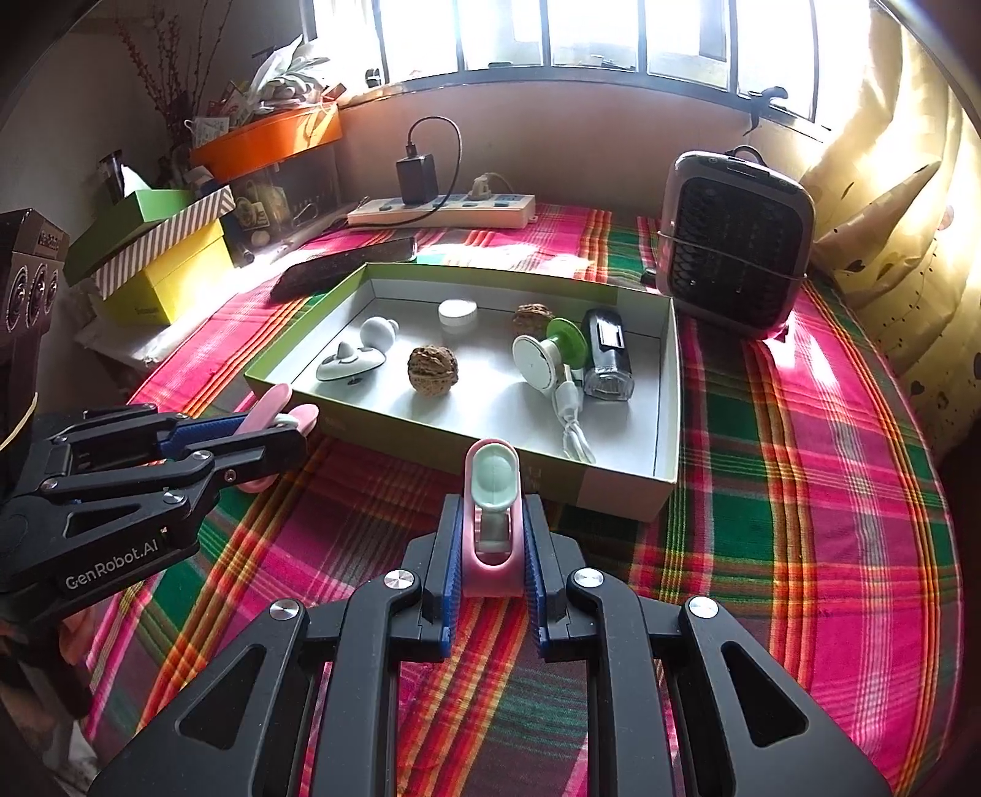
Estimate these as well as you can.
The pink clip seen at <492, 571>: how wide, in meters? 0.017 meters wide.
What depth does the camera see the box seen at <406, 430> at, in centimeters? I'd estimate 16.7 centimeters.
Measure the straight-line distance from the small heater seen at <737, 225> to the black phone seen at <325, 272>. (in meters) Somewhere around 0.373 meters.
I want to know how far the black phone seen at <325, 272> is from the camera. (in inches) Its depth is about 13.7 inches.
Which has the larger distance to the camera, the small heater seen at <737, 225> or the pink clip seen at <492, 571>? The small heater is more distant.
